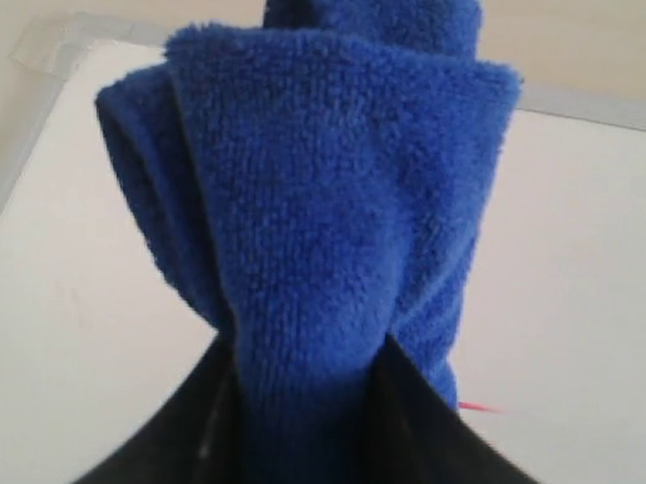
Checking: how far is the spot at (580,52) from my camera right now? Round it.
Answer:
Close to 29 centimeters.
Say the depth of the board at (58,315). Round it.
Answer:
Somewhere near 28 centimeters.
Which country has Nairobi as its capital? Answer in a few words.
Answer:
Kenya
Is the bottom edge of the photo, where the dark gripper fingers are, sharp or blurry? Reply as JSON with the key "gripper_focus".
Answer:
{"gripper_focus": "blurry"}
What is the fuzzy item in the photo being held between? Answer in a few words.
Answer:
Dark gripper fingers
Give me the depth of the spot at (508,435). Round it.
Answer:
24 centimeters.
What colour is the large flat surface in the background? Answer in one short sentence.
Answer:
The large flat surface is white.
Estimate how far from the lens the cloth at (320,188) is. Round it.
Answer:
Maybe 9 centimeters.
